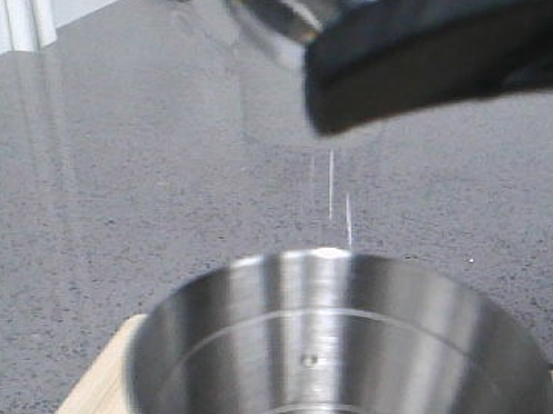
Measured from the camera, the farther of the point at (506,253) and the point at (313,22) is the point at (506,253).
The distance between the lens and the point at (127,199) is 50.1 centimeters.
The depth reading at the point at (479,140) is 60.0 centimeters.
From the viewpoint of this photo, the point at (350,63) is 8.8 centimeters away.
